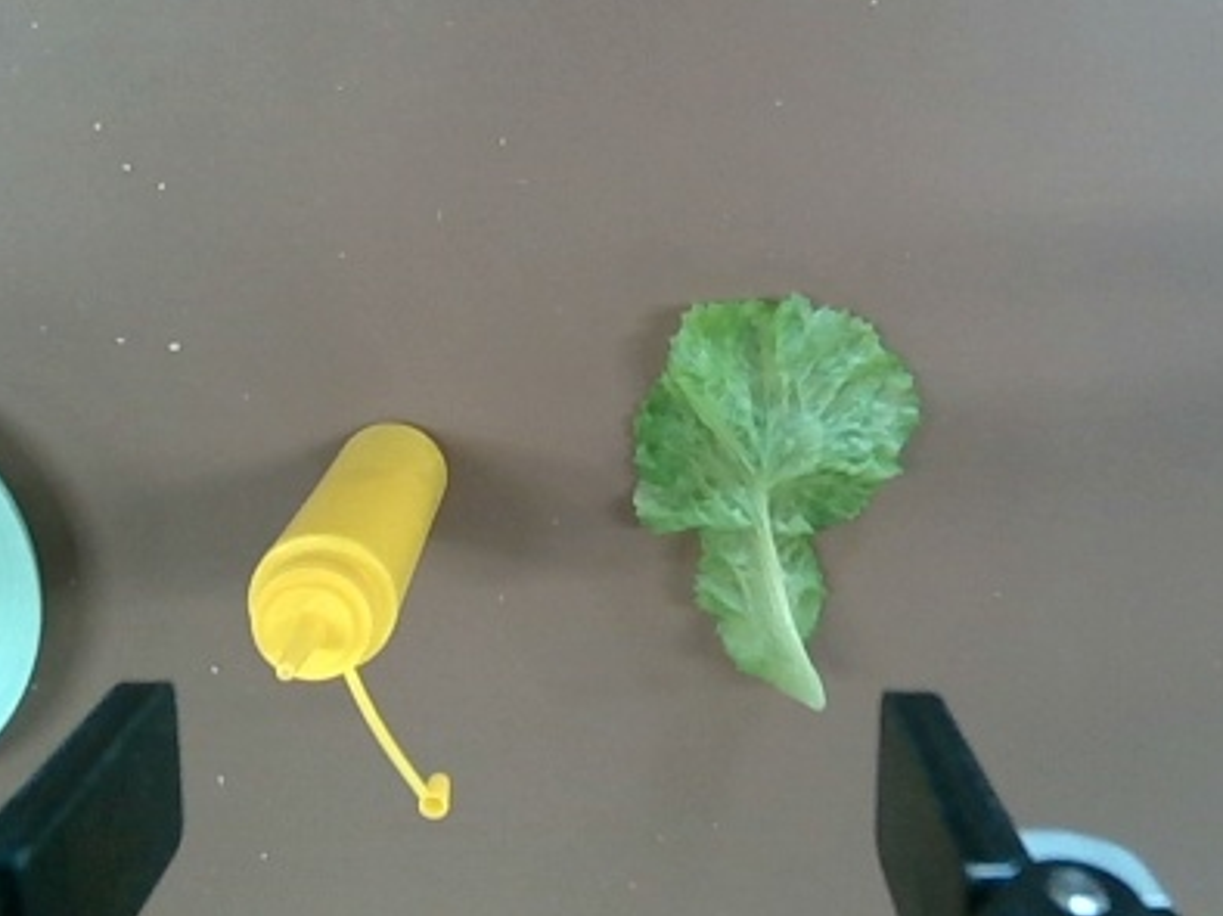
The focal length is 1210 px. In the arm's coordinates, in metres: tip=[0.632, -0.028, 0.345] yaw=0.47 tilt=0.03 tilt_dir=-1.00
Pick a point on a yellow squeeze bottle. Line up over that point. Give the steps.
Yellow squeeze bottle: at (324, 594)
Going straight down, the gripper lands at: (583, 303)
Gap right in the picture ≈ -0.078 m
Gap up in the picture ≈ -0.065 m
Picture right, in the arm's axes = (cos(yaw), sin(yaw)) = (cos(0.47), sin(0.47)) = (0.892, 0.453)
Picture up, in the arm's axes = (-sin(yaw), cos(yaw)) = (-0.453, 0.892)
Move = gap right * picture right + gap up * picture up = -0.078 * (0.892, 0.453) + (-0.065) * (-0.453, 0.892) = (-0.040, -0.093) m
Target = tip + move = (0.632, -0.028) + (-0.040, -0.093) = (0.592, -0.121) m
Distance to move = sqrt((-0.040)^2 + (-0.093)^2) = 0.101 m
Lined up to begin with (within 0.02 m)? 0.101 >= 0.02, so no
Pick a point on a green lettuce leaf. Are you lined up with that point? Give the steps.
Green lettuce leaf: at (780, 414)
Going straight down, the gripper lands at: (583, 303)
Gap right in the picture ≈ 0.080 m
Gap up in the picture ≈ -0.045 m
Picture right, in the arm's axes = (cos(yaw), sin(yaw)) = (cos(0.47), sin(0.47)) = (0.892, 0.453)
Picture up, in the arm's axes = (-sin(yaw), cos(yaw)) = (-0.453, 0.892)
Move = gap right * picture right + gap up * picture up = 0.080 * (0.892, 0.453) + (-0.045) * (-0.453, 0.892) = (0.092, -0.004) m
Target = tip + move = (0.632, -0.028) + (0.092, -0.004) = (0.724, -0.032) m
Distance to move = sqrt(0.092^2 + (-0.004)^2) = 0.092 m
Lined up (within 0.02 m)? 0.092 >= 0.02, so no
